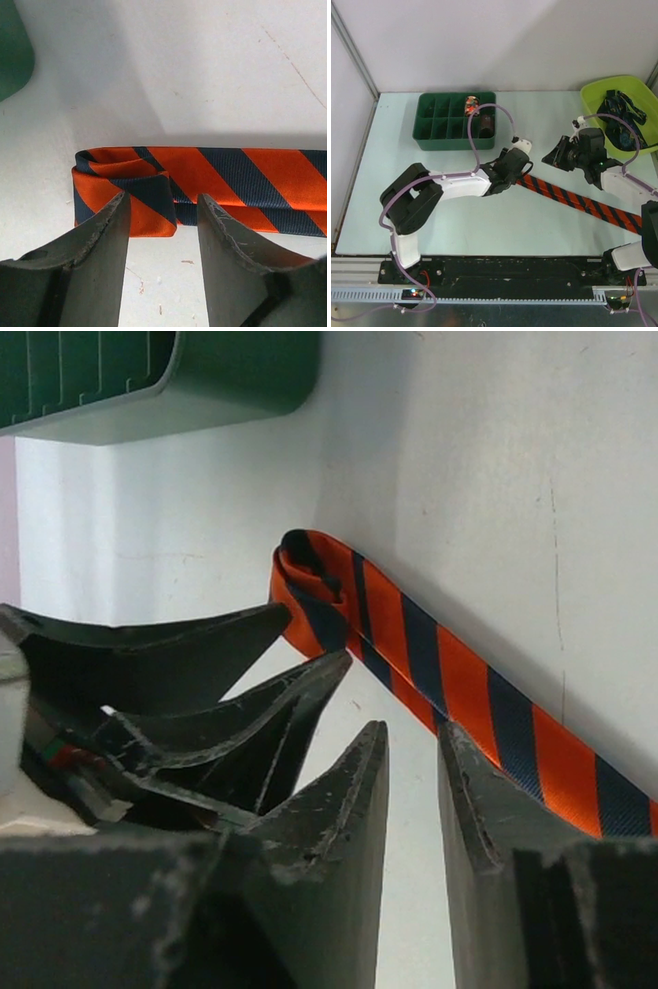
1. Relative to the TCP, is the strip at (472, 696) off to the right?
Yes
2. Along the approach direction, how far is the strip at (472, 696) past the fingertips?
Around 7 centimeters
